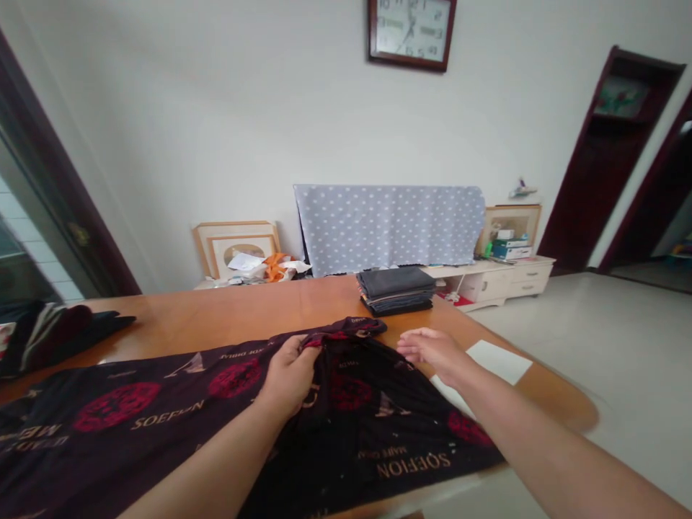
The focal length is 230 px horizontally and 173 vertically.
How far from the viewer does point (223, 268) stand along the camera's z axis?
161.3cm

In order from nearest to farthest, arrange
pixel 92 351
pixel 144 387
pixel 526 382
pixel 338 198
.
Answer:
pixel 526 382, pixel 144 387, pixel 92 351, pixel 338 198

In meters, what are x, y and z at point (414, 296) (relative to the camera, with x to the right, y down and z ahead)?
(0.194, 0.140, 0.625)

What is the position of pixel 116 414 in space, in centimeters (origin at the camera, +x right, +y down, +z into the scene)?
(-35.5, 32.1, 37.4)

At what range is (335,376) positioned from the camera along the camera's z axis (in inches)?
16.22

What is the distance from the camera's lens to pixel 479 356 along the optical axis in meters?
0.442

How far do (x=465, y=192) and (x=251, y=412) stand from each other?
1.839m

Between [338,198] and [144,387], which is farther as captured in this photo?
[338,198]

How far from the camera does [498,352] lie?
1.487 feet

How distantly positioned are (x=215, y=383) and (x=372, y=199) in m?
1.335

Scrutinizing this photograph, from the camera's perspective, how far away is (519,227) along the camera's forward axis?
1.960m

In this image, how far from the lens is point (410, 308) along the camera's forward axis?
0.658 meters

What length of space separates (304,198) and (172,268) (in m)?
1.185

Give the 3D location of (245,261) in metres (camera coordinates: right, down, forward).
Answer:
(-0.662, 0.025, 1.592)

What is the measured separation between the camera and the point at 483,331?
1.743ft

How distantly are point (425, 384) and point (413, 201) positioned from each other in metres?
1.403

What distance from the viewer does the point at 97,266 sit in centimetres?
133.8

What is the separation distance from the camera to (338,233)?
56.98 inches

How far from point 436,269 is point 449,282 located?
527 millimetres

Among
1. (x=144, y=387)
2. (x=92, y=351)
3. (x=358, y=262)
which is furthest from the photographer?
(x=358, y=262)

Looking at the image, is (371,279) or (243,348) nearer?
(243,348)

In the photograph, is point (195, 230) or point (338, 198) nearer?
point (338, 198)

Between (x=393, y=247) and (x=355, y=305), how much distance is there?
0.971 meters
